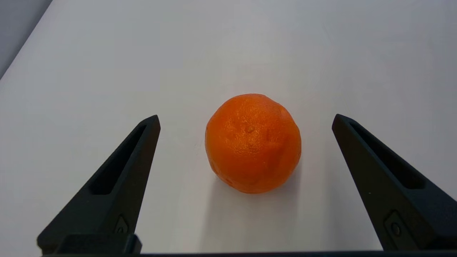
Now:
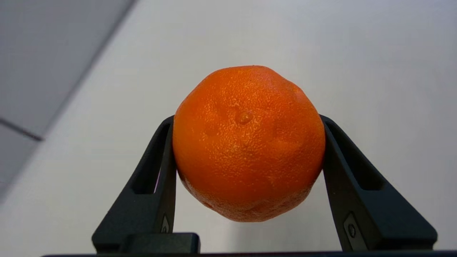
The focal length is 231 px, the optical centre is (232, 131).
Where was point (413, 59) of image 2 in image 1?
[370, 30]
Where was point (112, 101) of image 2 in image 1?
[37, 95]
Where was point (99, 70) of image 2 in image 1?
[21, 59]
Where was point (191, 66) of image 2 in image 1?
[127, 49]
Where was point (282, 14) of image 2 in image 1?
out of view
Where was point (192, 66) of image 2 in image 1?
[128, 49]
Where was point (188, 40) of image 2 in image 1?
[124, 18]
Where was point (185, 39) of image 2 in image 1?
[121, 17]
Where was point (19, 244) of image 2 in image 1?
out of view
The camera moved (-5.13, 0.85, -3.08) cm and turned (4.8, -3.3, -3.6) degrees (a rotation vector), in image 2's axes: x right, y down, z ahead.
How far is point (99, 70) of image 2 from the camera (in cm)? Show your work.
Match in image 1: (21, 59)
Lens distortion: small
Corrected for the turn = (21, 59) rotated by (-4.8, 3.3, 3.6) degrees = (53, 71)
Shift in x = 53 - 99 = -46 px
Pixels from centre = 53 - 232 = -179 px
Depth = (focal length · move right - pixels from centre · move ahead) / shift = (231 · (-5.13) - (-179) · (-3.08)) / (-46) = (-1185.03 - 551.32) / (-46) = -1736.35 / (-46) = 37.7 cm
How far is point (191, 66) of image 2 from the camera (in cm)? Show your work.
Match in image 1: (127, 49)
Lens distortion: small
Corrected for the turn = (127, 49) rotated by (-4.8, 3.3, 3.6) degrees = (150, 66)
Shift in x = 150 - 191 = -41 px
Pixels from centre = 150 - 232 = -82 px
Depth = (focal length · move right - pixels from centre · move ahead) / shift = (231 · (-5.13) - (-82) · (-3.08)) / (-41) = (-1185.03 - 252.56) / (-41) = -1437.59 / (-41) = 35.1 cm
